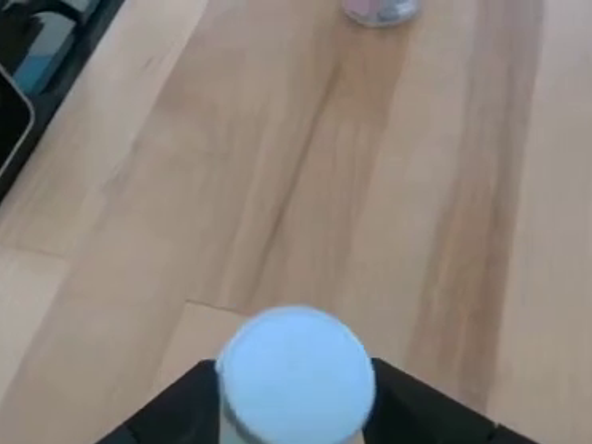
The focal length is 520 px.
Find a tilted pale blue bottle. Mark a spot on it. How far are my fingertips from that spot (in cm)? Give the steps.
Where the fingertips would meet: at (288, 377), depth: about 10.9 cm
Tilted pale blue bottle: at (288, 392), depth: about 8.5 cm
Forward = object depth - fingertip depth = 8.5 - 10.9 = -2.4 cm
Right of the fingertips: about -0.2 cm
Down from the fingertips: about -0.2 cm
Distance = sqrt(forward^2 + right^2 + down^2) = sqrt((-2.4)^2 + (-0.2)^2 + (-0.2)^2) = 2.4 cm
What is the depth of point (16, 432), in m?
0.157
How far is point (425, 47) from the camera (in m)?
0.199
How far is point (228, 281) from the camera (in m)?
0.167
